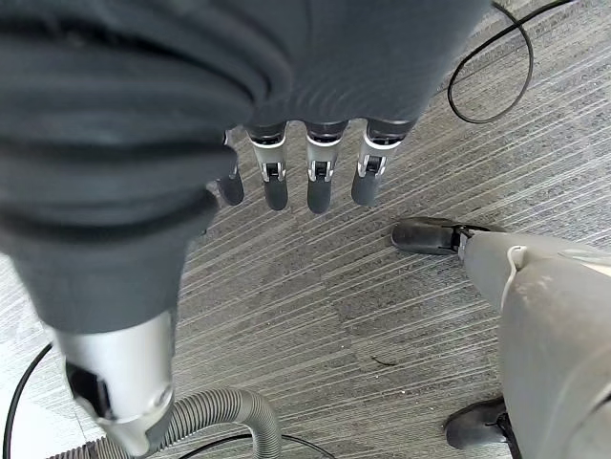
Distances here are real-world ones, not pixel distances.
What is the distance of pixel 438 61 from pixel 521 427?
0.696 ft

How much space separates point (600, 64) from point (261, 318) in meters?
0.785

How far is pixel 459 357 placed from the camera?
0.605 m

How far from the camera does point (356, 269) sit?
64.4cm

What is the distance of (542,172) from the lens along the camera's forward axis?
1.720ft

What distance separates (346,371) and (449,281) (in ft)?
0.968

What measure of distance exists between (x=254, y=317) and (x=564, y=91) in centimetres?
73.4

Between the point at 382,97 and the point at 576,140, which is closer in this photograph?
the point at 382,97

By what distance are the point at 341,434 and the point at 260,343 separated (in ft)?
0.908

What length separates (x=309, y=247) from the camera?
2.191 feet

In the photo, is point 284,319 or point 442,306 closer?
point 442,306

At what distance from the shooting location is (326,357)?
2.257 ft

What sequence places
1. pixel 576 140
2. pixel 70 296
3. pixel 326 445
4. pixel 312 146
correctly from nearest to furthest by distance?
1. pixel 70 296
2. pixel 312 146
3. pixel 576 140
4. pixel 326 445

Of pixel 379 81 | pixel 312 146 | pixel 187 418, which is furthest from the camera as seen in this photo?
pixel 187 418

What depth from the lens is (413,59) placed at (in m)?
0.071

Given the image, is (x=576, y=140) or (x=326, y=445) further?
(x=326, y=445)

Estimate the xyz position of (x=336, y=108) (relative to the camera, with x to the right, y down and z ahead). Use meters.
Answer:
(0.012, -0.038, 0.085)

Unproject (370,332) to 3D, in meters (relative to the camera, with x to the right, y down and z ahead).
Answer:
(0.169, 0.189, 0.651)

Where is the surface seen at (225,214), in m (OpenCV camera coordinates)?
(-0.160, -0.071, 0.720)

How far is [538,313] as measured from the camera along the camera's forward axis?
19.2 cm

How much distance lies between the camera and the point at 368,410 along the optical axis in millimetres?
675

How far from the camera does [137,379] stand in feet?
0.223

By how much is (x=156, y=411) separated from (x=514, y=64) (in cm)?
69.8
